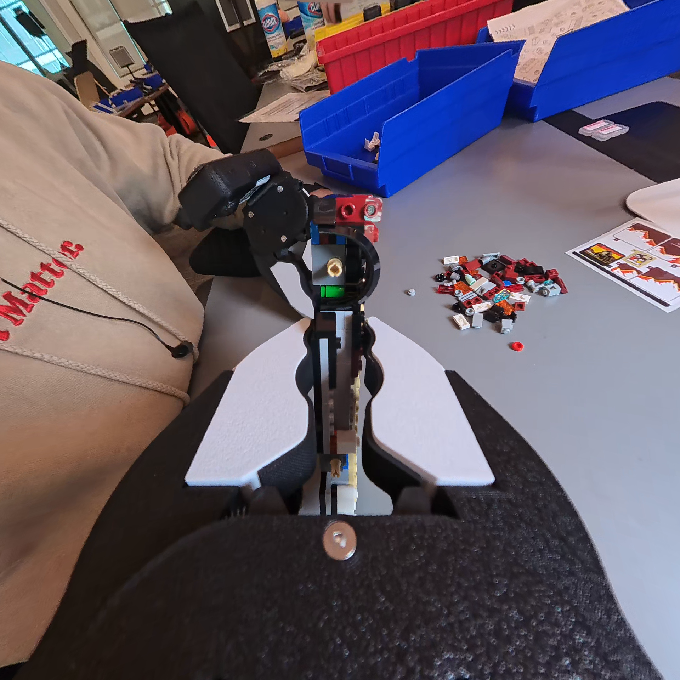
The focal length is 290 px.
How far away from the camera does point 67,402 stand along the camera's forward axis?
0.199m

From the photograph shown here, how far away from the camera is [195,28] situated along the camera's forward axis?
976mm

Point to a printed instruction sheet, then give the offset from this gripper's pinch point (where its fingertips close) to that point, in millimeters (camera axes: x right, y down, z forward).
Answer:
(633,265), offset (271, -61, 119)

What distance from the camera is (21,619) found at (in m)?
0.180

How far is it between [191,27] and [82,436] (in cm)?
138.6

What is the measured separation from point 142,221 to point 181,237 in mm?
112

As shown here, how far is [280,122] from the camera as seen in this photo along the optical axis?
2.503ft

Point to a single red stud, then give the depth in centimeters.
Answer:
(517, 346), 24.2 centimeters

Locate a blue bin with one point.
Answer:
(404, 121)

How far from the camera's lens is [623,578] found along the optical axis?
151mm

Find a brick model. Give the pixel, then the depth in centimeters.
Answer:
[333, 265], 10.4 centimeters

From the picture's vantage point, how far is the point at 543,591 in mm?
44

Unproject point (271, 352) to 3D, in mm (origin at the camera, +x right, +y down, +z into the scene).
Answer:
(-25, 5, 102)

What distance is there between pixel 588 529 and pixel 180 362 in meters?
0.344

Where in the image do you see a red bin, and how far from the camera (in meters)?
(386, 47), 0.606 meters

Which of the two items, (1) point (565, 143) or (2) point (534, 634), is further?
(1) point (565, 143)

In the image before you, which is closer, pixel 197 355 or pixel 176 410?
pixel 176 410

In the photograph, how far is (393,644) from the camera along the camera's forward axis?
0.039 m

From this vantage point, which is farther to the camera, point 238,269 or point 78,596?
point 238,269

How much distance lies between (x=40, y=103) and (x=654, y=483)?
1.868 feet

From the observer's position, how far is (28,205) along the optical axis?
22.7 cm

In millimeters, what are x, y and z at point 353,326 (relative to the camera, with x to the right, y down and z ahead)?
(6, -5, 115)
